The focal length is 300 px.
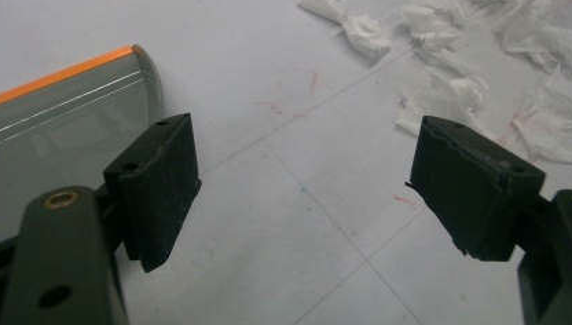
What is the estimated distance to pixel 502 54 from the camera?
0.756ft

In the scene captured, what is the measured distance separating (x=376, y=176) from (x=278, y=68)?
10.6 centimetres

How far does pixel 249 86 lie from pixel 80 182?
11.9cm

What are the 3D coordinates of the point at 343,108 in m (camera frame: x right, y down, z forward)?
(0.039, -0.037, 0.202)

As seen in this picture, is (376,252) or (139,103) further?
(139,103)

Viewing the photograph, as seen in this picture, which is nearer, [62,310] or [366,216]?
[62,310]

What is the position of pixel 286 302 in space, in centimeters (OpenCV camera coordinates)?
(0.0, 6.6, 14.1)

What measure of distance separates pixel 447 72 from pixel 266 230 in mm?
176

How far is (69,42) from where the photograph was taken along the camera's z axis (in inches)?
8.89

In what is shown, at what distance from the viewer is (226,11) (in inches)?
9.87

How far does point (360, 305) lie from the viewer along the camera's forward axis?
0.465 ft

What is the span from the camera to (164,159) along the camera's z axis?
3.23 inches

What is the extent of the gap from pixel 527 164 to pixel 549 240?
20mm

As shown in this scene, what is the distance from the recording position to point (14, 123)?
0.605 feet

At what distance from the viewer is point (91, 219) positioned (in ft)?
0.210

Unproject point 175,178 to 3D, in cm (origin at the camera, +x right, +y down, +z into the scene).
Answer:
(-3.3, 0.5, 8.9)

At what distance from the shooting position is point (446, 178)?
0.293 feet

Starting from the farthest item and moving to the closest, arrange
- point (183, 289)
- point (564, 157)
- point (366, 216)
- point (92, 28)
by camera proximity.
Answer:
point (92, 28) > point (564, 157) > point (366, 216) > point (183, 289)

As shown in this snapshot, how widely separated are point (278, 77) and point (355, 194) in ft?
0.332

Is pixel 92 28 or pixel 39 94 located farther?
pixel 92 28

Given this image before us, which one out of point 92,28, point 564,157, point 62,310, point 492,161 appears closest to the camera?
point 62,310

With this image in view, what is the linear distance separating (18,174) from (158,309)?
11.5cm

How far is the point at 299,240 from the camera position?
156mm
